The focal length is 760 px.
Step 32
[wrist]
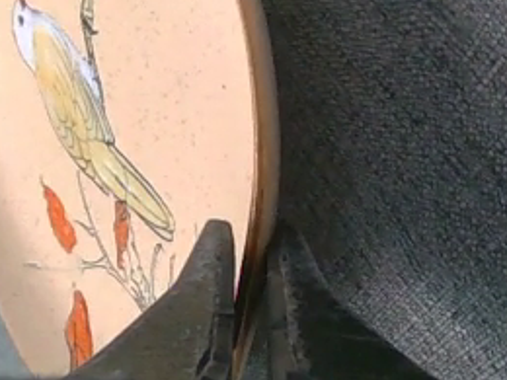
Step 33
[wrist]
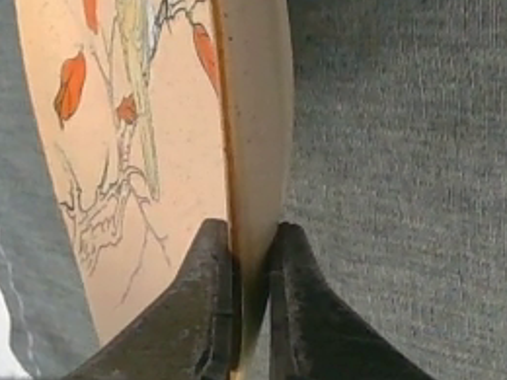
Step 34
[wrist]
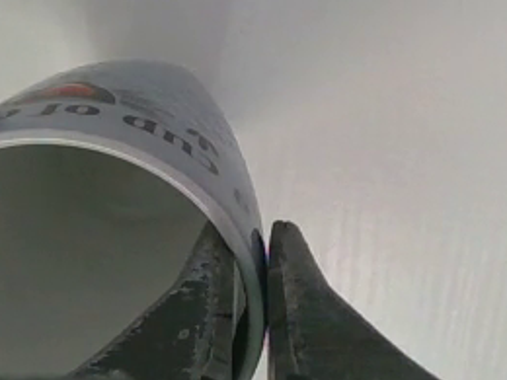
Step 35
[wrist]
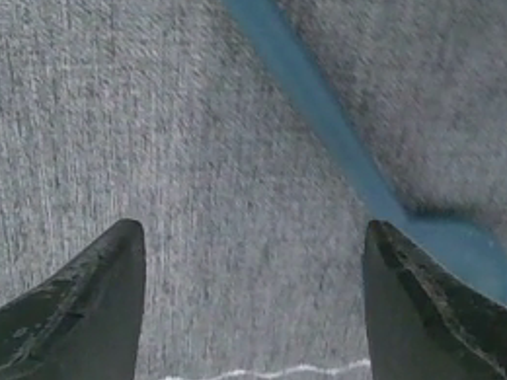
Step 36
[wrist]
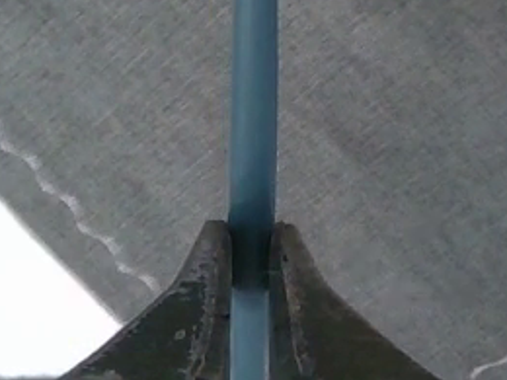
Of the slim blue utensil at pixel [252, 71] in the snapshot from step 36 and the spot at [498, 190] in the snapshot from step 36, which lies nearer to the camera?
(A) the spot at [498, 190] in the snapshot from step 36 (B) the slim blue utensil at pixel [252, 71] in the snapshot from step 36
(B) the slim blue utensil at pixel [252, 71] in the snapshot from step 36
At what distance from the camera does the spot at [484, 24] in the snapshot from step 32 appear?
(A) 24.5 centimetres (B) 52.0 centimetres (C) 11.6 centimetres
(C) 11.6 centimetres
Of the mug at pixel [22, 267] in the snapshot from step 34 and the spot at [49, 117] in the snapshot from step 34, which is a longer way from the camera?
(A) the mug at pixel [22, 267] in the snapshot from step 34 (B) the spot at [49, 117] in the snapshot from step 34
(A) the mug at pixel [22, 267] in the snapshot from step 34
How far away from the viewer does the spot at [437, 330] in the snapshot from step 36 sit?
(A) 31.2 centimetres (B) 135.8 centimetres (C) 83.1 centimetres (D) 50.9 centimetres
(A) 31.2 centimetres
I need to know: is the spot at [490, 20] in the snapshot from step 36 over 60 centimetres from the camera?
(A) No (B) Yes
(A) No
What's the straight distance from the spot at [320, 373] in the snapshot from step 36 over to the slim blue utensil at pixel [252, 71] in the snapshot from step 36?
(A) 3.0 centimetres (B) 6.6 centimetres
(B) 6.6 centimetres
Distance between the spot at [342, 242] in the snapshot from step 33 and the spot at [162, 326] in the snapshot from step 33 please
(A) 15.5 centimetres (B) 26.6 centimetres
(A) 15.5 centimetres
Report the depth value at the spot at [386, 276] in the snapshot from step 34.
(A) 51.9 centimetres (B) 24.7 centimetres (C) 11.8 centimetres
(B) 24.7 centimetres
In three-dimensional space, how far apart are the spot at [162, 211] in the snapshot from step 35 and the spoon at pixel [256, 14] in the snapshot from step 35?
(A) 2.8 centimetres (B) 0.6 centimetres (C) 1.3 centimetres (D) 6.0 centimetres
(D) 6.0 centimetres
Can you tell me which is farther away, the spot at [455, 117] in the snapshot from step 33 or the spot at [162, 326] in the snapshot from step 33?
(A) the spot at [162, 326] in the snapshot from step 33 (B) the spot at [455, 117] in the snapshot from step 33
(B) the spot at [455, 117] in the snapshot from step 33
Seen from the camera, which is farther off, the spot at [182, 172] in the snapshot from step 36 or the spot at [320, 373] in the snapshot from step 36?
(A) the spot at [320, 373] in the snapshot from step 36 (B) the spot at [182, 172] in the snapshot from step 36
(B) the spot at [182, 172] in the snapshot from step 36
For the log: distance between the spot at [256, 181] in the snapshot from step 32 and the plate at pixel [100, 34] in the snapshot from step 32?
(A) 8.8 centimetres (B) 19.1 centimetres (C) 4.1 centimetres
(A) 8.8 centimetres
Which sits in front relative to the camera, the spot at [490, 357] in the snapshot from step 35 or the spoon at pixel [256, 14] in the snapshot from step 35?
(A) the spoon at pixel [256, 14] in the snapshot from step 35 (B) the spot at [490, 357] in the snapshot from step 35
(B) the spot at [490, 357] in the snapshot from step 35
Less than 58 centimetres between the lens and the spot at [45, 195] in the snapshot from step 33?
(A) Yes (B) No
(A) Yes
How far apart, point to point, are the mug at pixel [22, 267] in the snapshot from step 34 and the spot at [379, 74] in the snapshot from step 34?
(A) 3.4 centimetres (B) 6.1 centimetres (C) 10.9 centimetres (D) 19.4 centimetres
(C) 10.9 centimetres
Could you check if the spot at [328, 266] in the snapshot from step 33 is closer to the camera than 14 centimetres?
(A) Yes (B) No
(B) No
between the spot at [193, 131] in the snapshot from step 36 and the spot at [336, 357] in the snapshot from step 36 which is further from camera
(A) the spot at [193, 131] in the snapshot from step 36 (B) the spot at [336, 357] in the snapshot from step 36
(A) the spot at [193, 131] in the snapshot from step 36
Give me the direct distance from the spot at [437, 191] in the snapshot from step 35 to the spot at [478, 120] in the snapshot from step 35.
2.5 centimetres.
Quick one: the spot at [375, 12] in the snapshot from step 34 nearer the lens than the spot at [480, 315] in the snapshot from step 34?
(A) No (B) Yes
(B) Yes
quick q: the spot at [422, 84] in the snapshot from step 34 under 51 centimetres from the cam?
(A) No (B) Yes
(B) Yes
